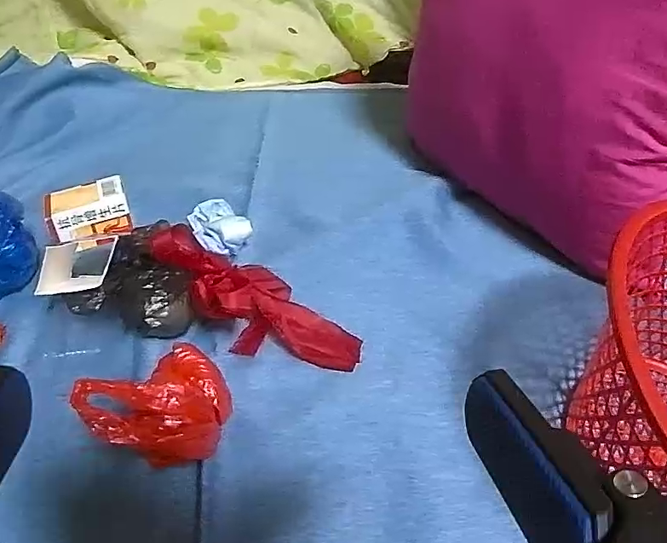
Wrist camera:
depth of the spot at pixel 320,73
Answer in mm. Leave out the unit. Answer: 906
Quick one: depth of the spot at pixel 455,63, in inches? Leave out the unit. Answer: 18.7
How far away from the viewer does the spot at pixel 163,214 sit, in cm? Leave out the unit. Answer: 51.7
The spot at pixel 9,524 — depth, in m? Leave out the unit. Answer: 0.259
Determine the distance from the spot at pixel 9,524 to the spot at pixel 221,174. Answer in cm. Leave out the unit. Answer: 43.3
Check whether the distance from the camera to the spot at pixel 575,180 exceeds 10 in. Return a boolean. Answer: True
